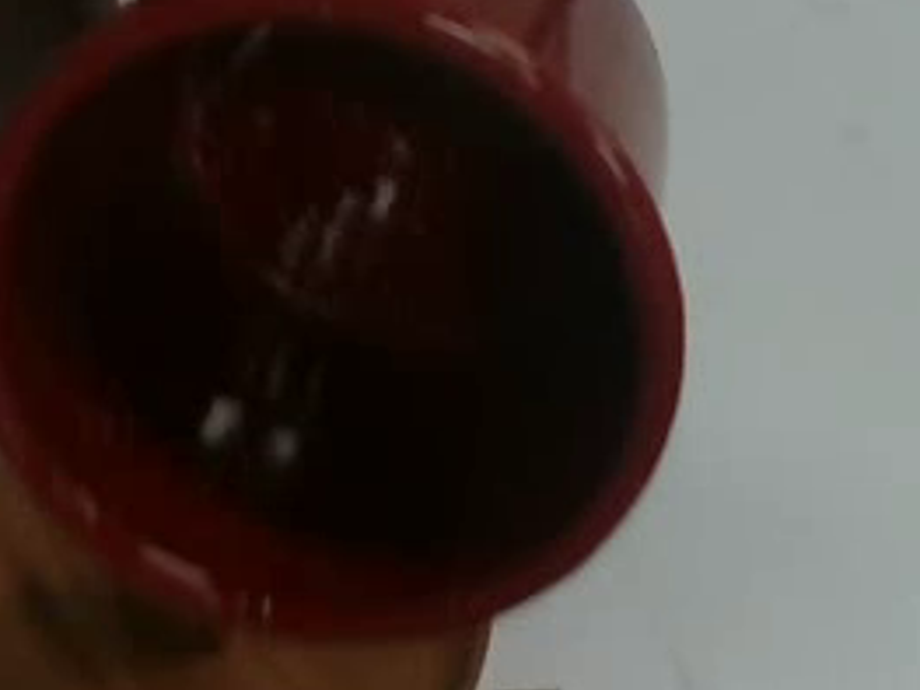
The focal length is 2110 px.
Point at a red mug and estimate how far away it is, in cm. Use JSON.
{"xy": [323, 302], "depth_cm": 36.3}
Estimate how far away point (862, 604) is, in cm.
54.5
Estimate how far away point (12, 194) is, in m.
0.28
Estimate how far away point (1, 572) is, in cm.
51.4
